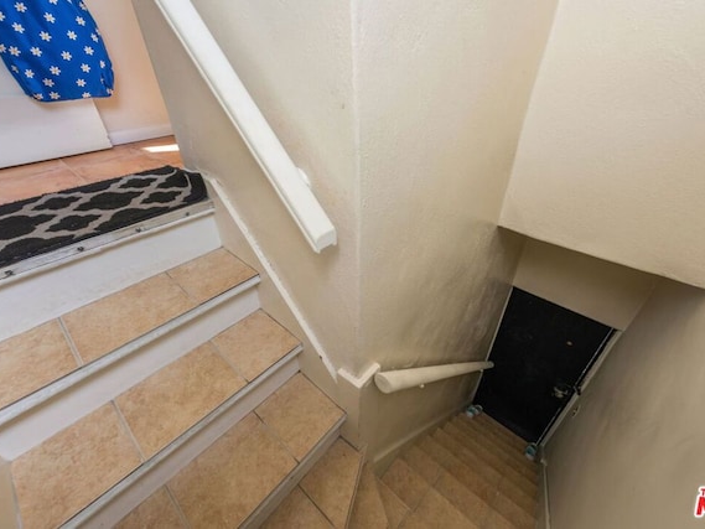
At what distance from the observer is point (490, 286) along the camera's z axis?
1.85 m

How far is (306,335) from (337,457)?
505 mm

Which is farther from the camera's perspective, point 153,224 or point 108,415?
point 153,224

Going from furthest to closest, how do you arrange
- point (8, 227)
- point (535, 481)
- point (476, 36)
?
point (535, 481), point (8, 227), point (476, 36)

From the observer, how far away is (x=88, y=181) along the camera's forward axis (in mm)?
1494

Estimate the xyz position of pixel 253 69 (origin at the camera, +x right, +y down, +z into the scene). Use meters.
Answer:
(-0.23, -0.45, 0.71)

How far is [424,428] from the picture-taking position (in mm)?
1991

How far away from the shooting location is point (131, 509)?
34.6 inches

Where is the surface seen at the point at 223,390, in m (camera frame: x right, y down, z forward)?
(-0.43, 0.42, 1.02)

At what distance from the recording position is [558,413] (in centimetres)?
254

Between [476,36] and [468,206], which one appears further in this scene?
[468,206]

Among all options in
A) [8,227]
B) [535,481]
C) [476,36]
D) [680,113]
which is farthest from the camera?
[535,481]

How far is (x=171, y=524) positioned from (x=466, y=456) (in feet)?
6.21

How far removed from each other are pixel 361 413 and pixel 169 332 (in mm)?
718

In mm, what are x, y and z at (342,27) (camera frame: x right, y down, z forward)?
(-15, -384, 491)

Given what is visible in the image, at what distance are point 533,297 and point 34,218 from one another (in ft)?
9.42

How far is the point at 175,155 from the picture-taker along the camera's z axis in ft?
6.16

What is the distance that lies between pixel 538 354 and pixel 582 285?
2.61ft

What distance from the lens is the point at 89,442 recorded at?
87 centimetres

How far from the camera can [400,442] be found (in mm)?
1657

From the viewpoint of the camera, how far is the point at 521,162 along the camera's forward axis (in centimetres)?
121

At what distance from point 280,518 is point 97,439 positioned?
61cm

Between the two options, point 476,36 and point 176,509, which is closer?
point 476,36
